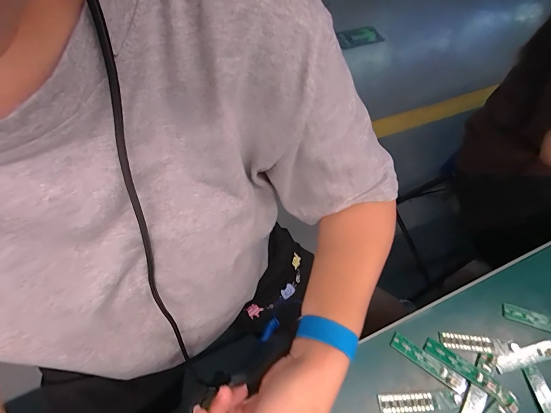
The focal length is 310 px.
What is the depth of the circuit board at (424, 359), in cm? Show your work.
Edges: (392, 338), (466, 389)
Physical span: about 10.1 cm
Span in pixels = sqrt((466 - 392)^2 + (389 - 338)^2) = 90 px
Depth = focal length * physical span / span in pixels = 310 * 10.1 / 90 = 34.8 cm
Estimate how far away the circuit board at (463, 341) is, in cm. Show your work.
Edges: (439, 339), (494, 346)
Physical span: about 6.5 cm
Span in pixels = sqrt((494 - 439)^2 + (346 - 339)^2) = 55 px
Depth = focal length * physical span / span in pixels = 310 * 6.5 / 55 = 36.6 cm
